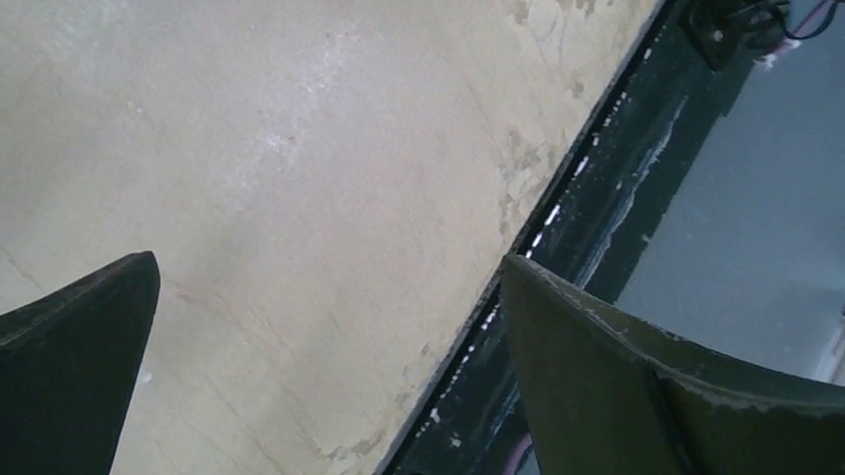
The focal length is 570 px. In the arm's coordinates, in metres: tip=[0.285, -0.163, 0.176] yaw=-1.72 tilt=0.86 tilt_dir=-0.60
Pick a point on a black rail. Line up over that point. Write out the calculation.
Black rail: at (633, 167)
Where the gripper would land: (192, 191)
Offset right in the picture ≈ 0.356 m
Offset up in the picture ≈ 0.003 m
Picture right, in the arm's axes = (cos(yaw), sin(yaw)) = (cos(-1.72), sin(-1.72)) = (-0.149, -0.989)
Picture up, in the arm's axes = (-sin(yaw), cos(yaw)) = (0.989, -0.149)
Move = offset right * picture right + offset up * picture up = 0.356 * (-0.149, -0.989) + 0.003 * (0.989, -0.149) = (-0.050, -0.353) m
New position = tip + move = (0.285, -0.163) + (-0.050, -0.353) = (0.235, -0.516) m
Length of the move = sqrt((-0.050)^2 + (-0.353)^2) = 0.357 m
Lined up already (within 0.02 m)? 0.357 >= 0.02, so no
